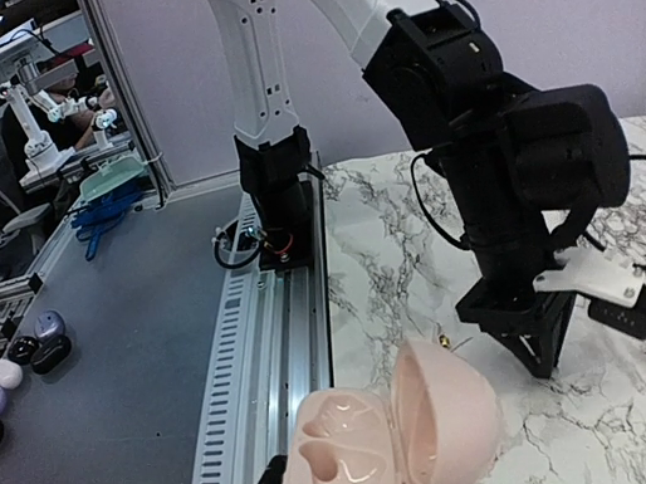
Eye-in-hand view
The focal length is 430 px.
Depth of the point at [179, 92] from the viewer? (Unit: cm) Use a full sentence. -> The estimated depth of the point at [179, 92] from the camera is 69.3 centimetres.
Assess if the point at [432, 470] is at a larger distance from the camera than the point at [230, 215]. (Y/N) -> N.
Depth ordering question: the point at [260, 412] in front of the point at [481, 148] relative to the camera? (Y/N) -> N.
If I'm looking through this camera, how far away is the point at [306, 9]? (Unit: cm) Use a full sentence. -> Looking through the camera, the point at [306, 9] is about 61.9 centimetres away.
what depth is the point at [206, 467] at
(Unit: cm) Use a full sentence. -> The point at [206, 467] has a depth from the camera of 33.5 centimetres.
